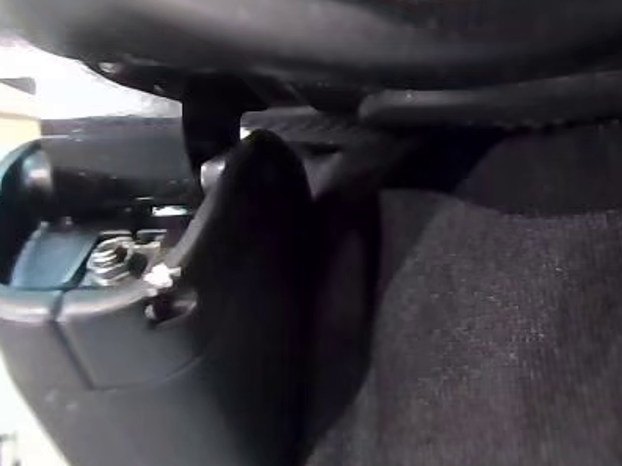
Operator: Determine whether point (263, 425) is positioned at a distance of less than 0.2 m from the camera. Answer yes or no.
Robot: yes
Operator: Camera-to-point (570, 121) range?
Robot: 0.074 m from the camera.
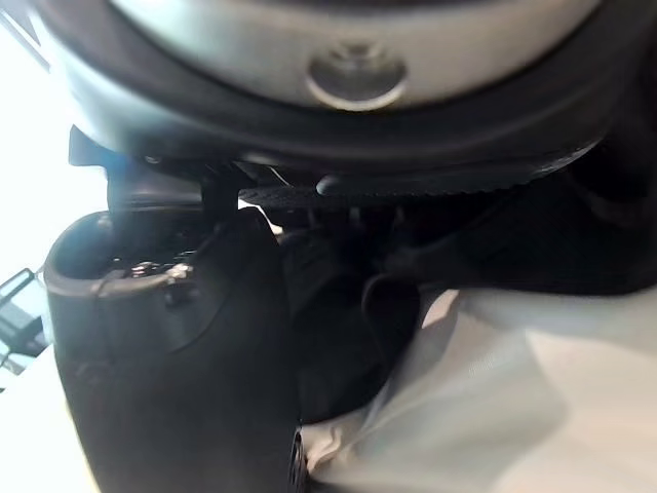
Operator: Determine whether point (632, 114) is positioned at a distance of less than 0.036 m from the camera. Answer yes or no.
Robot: no
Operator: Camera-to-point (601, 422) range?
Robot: 0.069 m from the camera.
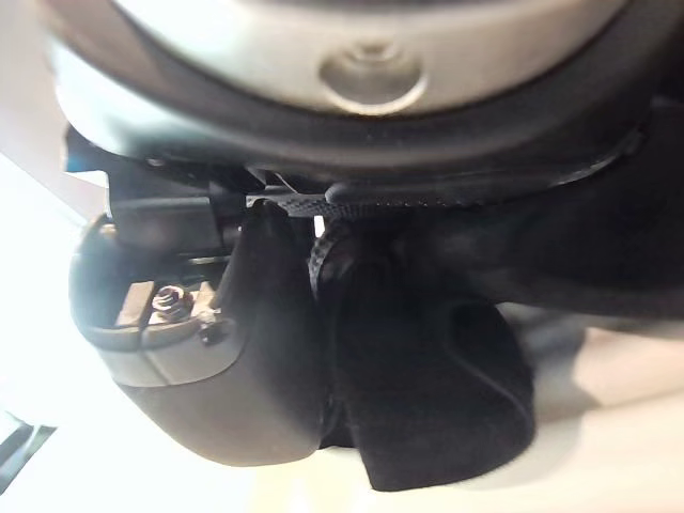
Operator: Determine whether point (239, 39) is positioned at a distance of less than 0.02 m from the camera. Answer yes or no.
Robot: no
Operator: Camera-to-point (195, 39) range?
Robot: 0.033 m from the camera.
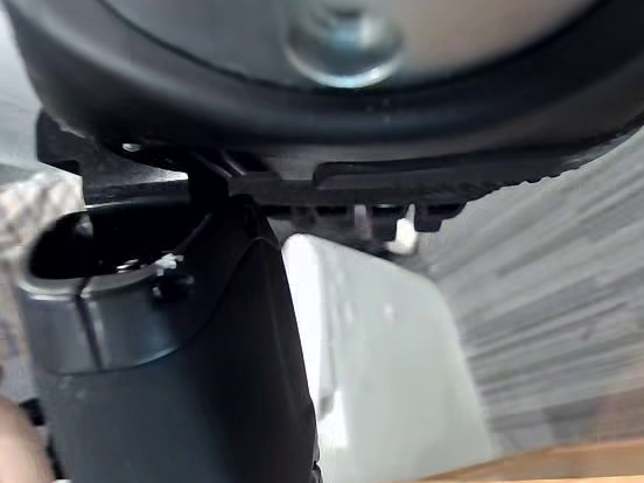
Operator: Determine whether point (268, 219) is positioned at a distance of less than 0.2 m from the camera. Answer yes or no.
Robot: yes
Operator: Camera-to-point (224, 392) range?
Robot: 0.061 m from the camera.
